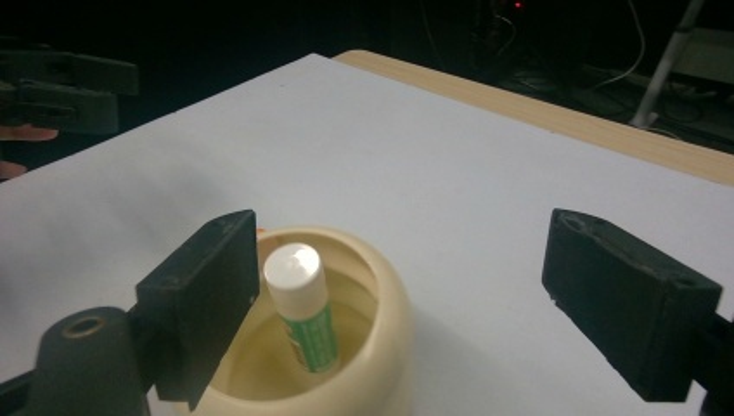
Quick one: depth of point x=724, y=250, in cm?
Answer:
Around 27.3cm.
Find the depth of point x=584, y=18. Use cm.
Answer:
Roughly 136.2cm from the viewpoint.
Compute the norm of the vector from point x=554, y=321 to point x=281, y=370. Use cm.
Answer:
Just about 17.7cm.
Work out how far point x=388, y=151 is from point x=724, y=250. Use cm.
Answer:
Around 28.4cm, point to point.
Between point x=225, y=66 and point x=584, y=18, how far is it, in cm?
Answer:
My estimate is 126.7cm.
